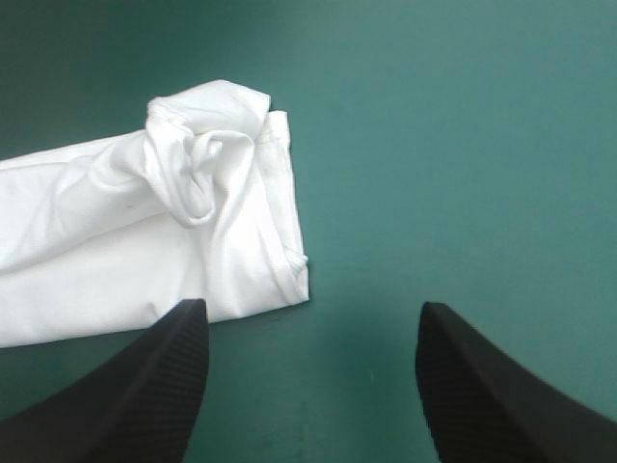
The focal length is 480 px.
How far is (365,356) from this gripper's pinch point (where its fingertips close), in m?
0.20

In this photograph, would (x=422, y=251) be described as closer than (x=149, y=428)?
No

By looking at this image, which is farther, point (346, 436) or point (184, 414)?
point (346, 436)

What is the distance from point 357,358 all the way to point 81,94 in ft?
0.94

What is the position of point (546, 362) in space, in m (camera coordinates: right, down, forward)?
(0.147, 0.095, 0.297)

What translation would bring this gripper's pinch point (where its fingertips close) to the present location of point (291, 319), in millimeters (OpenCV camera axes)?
(-12, 42, 199)

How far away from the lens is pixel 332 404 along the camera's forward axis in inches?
12.06

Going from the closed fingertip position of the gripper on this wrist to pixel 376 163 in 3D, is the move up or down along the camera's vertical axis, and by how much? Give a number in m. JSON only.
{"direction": "up", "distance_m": 0.065}

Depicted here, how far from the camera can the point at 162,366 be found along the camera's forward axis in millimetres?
89

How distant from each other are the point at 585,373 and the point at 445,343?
0.25 meters

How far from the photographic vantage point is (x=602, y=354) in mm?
294

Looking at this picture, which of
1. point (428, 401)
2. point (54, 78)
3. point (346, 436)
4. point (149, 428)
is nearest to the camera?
point (149, 428)

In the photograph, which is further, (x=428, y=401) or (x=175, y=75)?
(x=175, y=75)

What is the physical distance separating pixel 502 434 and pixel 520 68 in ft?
1.06

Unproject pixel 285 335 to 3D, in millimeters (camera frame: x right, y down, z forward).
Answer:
(-14, 84, 319)

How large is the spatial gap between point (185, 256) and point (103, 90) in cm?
14.9

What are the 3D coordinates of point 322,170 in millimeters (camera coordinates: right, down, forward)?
(11, -28, 341)

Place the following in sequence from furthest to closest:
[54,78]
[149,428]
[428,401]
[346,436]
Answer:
[54,78], [346,436], [428,401], [149,428]

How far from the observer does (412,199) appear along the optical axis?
329mm

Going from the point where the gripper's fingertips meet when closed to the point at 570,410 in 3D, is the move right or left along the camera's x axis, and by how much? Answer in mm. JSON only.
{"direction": "right", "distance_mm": 40}

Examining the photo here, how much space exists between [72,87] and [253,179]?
0.543 feet

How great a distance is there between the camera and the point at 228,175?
344 millimetres

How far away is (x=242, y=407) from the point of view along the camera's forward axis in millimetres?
313

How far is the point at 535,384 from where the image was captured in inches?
3.28

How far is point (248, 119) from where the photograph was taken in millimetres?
332

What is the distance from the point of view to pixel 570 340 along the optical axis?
29.8 centimetres

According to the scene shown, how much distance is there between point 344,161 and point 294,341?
0.425 ft
